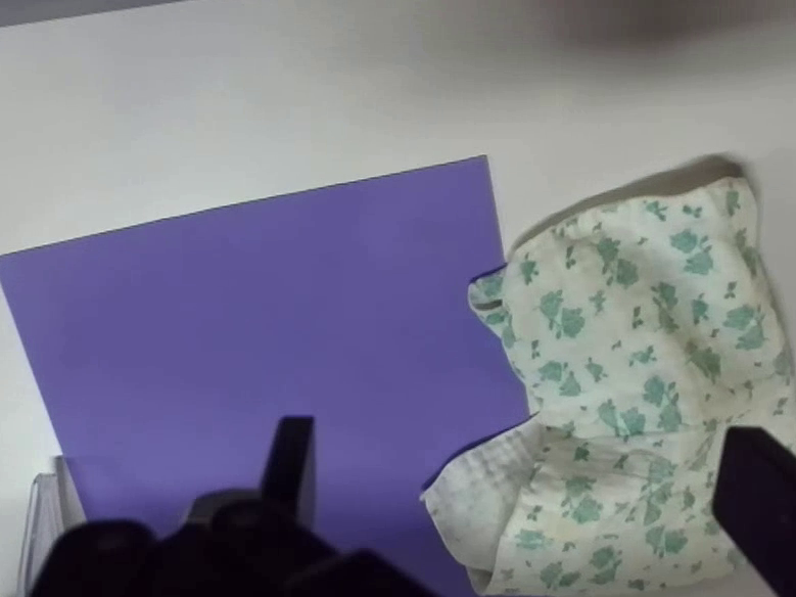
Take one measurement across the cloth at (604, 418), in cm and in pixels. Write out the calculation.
True size ≈ 20.8 cm
Opposite edges: (558, 214), (643, 589)
Size in pixels = √((643 - 558)² + (589 - 214)²) = 385 px
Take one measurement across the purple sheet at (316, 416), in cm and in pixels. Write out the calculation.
True size ≈ 25.2 cm
Opposite edges: (71, 465), (514, 378)
Size in pixels = √((514 - 71)² + (465 - 378)²) = 451 px
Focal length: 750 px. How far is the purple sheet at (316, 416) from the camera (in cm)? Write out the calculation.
Distance = focal length · true size / size in pixels = 750 · 25.2 / 451 = 41.9 cm
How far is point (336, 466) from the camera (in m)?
0.423
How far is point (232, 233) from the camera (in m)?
0.382
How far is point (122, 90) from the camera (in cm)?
36.1
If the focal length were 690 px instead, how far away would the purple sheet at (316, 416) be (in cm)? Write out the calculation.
Distance = focal length · true size / size in pixels = 690 · 25.2 / 451 = 38.6 cm
